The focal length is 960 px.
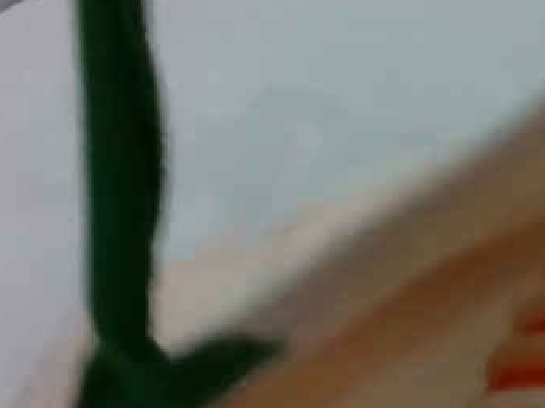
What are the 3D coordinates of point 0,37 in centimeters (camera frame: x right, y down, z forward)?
(-20.4, -12.6, 75.7)

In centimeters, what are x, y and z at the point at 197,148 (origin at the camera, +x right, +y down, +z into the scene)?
(-4.1, -3.1, 53.8)

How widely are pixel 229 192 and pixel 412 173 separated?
0.099 meters

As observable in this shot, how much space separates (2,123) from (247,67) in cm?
17.6

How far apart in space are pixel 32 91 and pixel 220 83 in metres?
0.154

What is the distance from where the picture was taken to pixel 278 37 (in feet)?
1.961

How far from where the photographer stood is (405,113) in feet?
1.602

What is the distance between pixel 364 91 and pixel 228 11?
0.547ft

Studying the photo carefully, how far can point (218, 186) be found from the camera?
0.502m

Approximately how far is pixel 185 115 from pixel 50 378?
0.192 metres

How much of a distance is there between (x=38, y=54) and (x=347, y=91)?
280 mm

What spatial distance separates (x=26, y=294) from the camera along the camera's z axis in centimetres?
49.8

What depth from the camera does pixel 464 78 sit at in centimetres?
49.1

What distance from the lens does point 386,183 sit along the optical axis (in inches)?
17.75

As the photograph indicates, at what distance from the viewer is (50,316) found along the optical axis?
0.475m

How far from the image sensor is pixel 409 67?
1.701 ft

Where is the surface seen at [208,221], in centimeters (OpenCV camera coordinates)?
(-3.1, 0.9, 48.2)

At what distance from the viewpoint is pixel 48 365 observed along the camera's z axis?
0.444m
